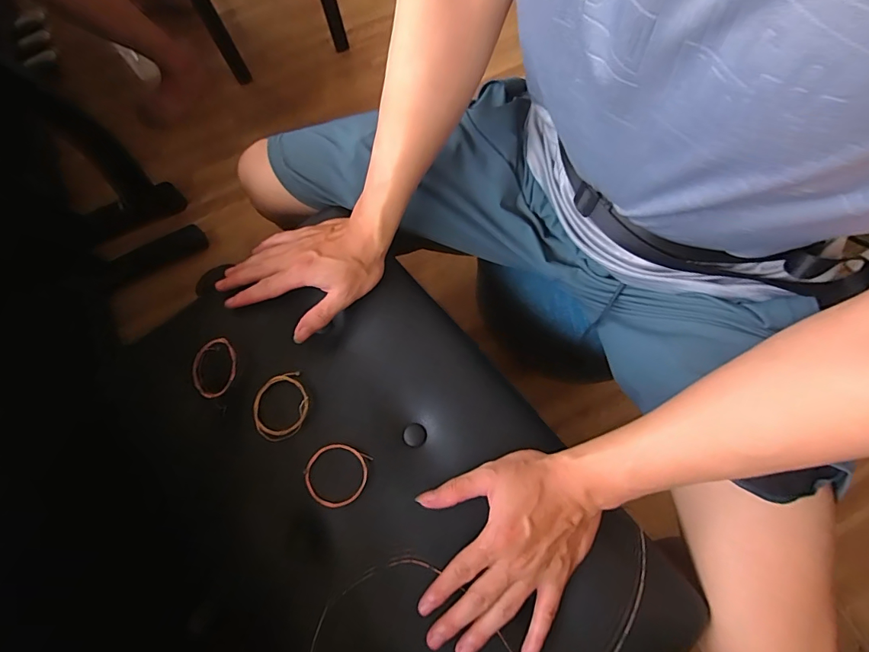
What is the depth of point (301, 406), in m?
0.399
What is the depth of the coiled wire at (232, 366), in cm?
42.5
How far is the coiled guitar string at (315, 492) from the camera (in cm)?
39.0
